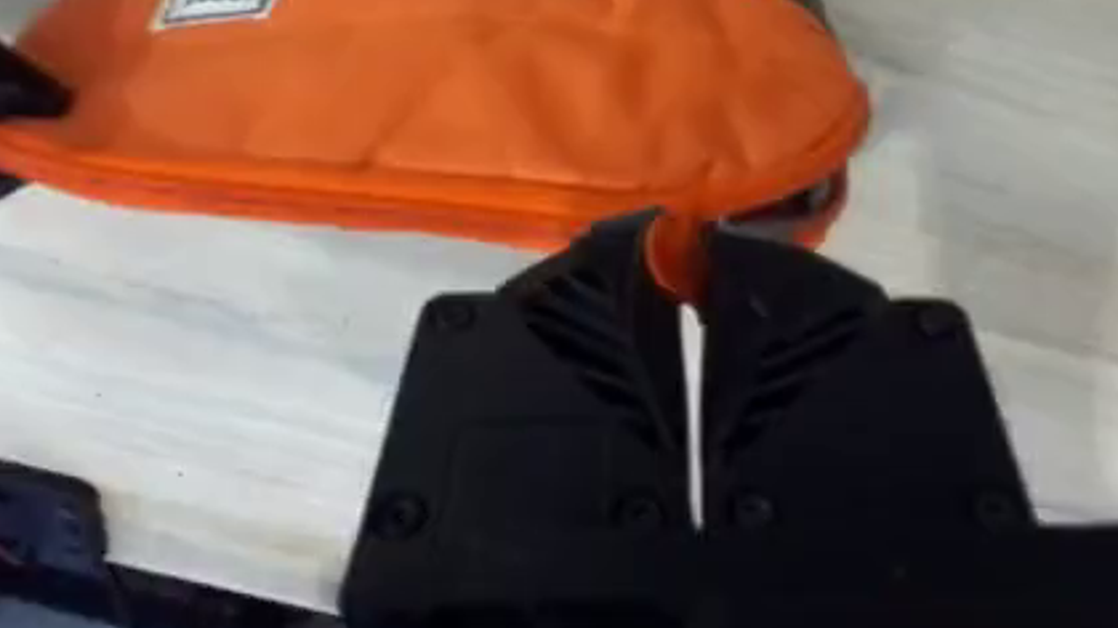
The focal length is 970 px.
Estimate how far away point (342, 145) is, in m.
0.233
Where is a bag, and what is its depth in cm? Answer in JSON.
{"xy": [440, 86], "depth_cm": 23.5}
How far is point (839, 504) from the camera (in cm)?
11.5
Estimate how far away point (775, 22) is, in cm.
25.0
